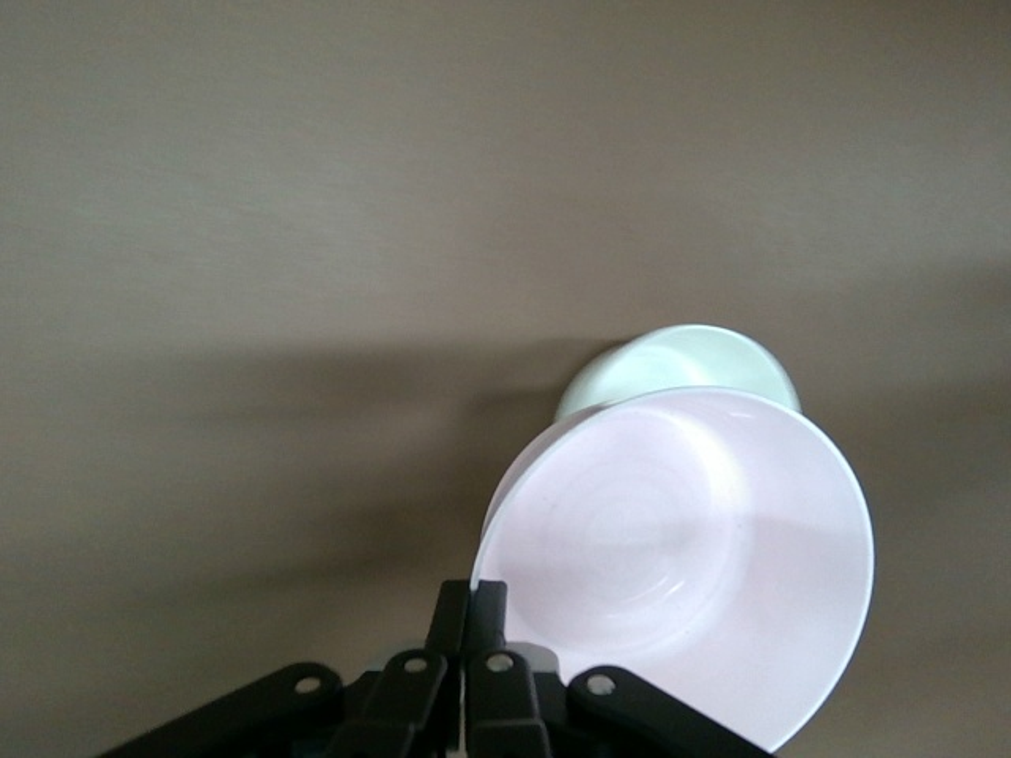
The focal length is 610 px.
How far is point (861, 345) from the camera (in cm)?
34.4
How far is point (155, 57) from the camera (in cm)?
23.4
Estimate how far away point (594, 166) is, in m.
0.287
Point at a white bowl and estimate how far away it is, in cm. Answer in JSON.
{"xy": [680, 536], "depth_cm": 20.9}
